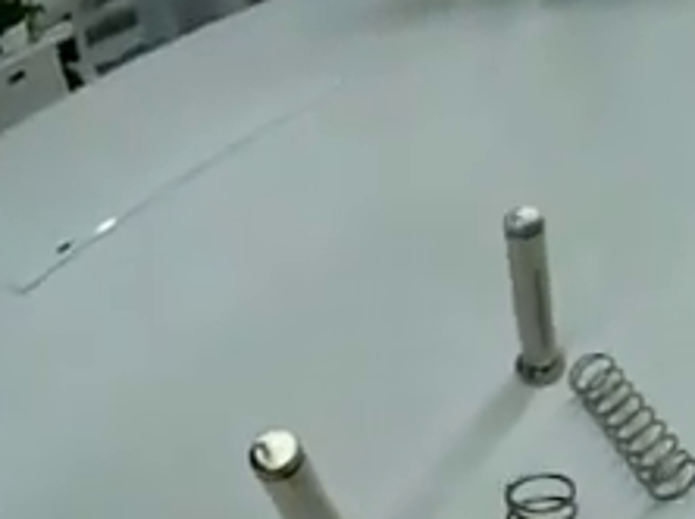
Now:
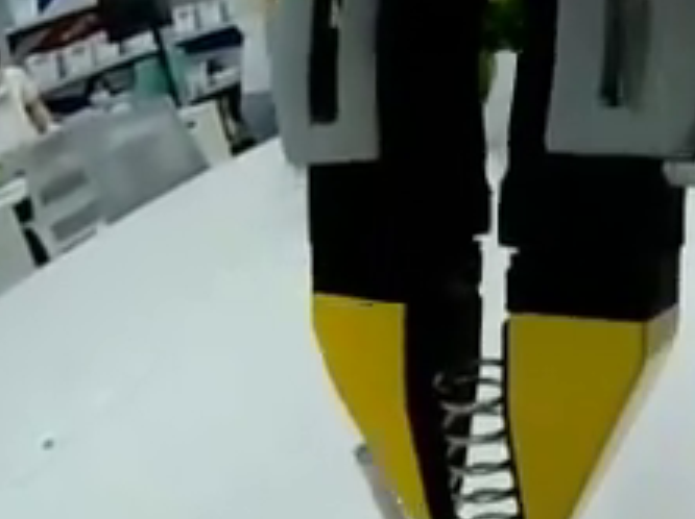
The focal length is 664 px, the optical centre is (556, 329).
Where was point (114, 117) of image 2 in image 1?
out of view
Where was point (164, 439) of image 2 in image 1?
[209, 240]
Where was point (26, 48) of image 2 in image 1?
out of view
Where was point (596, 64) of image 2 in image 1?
moved
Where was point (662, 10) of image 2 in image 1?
moved
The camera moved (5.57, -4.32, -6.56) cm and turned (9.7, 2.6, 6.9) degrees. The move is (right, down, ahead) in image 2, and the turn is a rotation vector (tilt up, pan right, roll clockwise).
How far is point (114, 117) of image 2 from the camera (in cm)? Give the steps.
In image 1: out of view, so can't triangulate
Depth ≈ 204.9 cm
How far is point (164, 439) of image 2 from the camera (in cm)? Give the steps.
In image 1: (209, 240)
Lens distortion: too large to triangulate
Depth ≈ 38.1 cm
